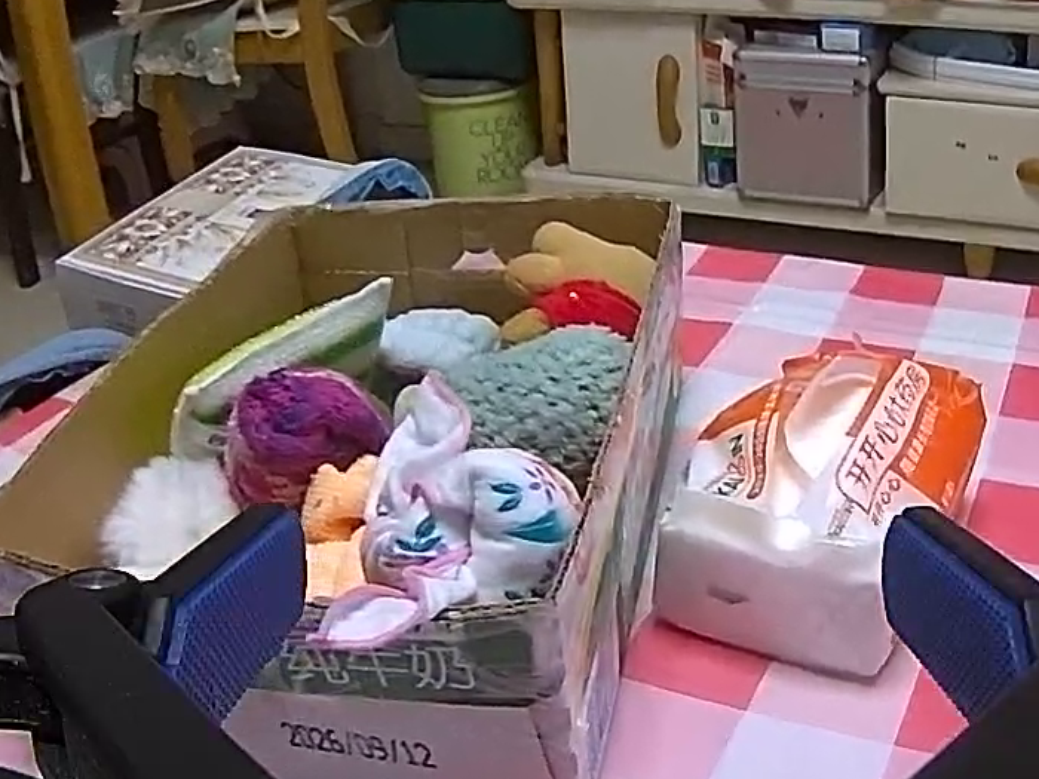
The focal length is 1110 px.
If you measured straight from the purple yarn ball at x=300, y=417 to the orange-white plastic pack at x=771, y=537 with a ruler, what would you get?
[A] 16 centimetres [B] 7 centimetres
[A]
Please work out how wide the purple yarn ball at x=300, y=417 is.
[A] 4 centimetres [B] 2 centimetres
[A]
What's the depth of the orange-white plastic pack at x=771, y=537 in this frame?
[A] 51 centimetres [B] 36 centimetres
[B]
